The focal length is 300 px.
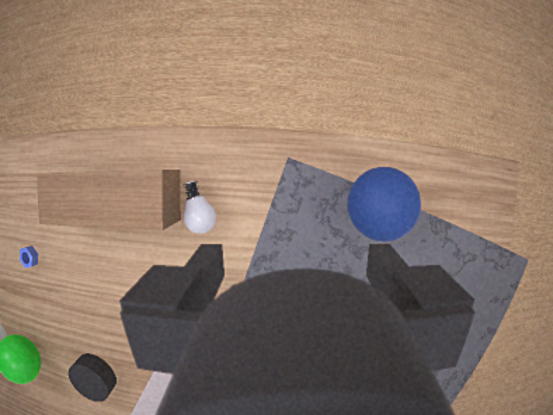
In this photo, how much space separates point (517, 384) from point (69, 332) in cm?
221.4

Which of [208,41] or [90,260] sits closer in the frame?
[90,260]

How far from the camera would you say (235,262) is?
233 mm

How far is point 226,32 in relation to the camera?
0.971m

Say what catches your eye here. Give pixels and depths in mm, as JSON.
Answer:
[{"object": "block", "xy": [111, 198], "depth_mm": 183}, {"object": "cap", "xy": [93, 377], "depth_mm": 222}, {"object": "ball", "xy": [383, 203], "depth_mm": 177}, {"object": "nut", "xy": [25, 257], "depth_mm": 225}, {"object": "bulb", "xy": [198, 211], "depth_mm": 205}]

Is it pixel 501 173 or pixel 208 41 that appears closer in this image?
pixel 501 173

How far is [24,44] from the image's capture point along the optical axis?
3.057 ft

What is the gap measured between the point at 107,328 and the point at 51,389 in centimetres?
16.1

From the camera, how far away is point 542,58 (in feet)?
3.231

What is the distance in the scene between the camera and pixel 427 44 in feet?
3.229

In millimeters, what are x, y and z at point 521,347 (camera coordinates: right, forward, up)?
(1395, 1176, -793)

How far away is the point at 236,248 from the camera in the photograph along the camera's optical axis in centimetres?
23.2

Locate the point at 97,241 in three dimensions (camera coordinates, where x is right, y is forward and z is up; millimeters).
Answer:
(-156, 229, -29)

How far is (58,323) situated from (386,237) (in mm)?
319

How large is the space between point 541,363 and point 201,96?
2431 millimetres

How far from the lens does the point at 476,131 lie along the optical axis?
1030mm

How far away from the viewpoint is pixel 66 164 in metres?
0.220
